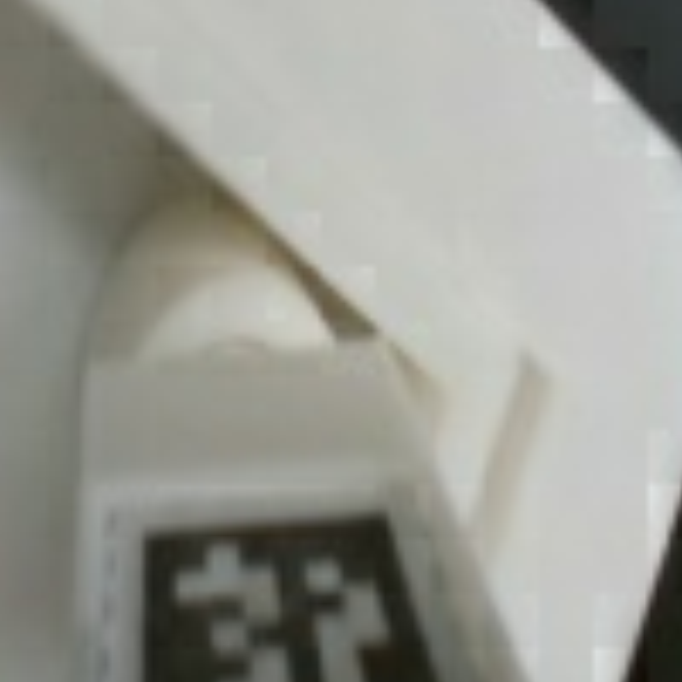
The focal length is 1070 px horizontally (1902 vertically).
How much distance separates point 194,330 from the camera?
0.124 meters

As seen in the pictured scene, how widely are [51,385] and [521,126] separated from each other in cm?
6.3

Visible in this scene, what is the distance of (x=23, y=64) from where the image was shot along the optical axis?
0.133 meters

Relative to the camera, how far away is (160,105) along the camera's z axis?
111mm

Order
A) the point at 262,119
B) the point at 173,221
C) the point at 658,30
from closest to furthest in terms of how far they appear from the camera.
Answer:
the point at 262,119
the point at 173,221
the point at 658,30

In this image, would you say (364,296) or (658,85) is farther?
(658,85)

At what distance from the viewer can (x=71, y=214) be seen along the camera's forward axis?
13.7cm

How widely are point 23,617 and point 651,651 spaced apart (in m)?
0.096

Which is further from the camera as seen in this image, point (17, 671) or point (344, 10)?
point (17, 671)

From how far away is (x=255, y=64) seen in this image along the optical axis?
11.4cm

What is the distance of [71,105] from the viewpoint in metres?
0.135

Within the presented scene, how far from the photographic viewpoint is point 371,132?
0.118 m

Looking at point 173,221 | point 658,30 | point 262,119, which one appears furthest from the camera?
point 658,30

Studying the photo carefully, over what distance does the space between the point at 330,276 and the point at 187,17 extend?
0.023 meters

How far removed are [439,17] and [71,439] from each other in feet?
0.194

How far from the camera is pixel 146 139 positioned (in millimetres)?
139

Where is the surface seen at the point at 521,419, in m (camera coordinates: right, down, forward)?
(0.021, 0.005, 0.129)

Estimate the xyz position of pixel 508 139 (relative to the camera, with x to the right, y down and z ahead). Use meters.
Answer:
(0.019, -0.013, 0.123)

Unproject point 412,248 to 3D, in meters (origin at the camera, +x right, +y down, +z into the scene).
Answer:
(0.008, -0.006, 0.122)

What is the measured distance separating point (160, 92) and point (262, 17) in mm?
12

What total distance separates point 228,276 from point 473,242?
0.093 feet

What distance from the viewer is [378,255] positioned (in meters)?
0.121
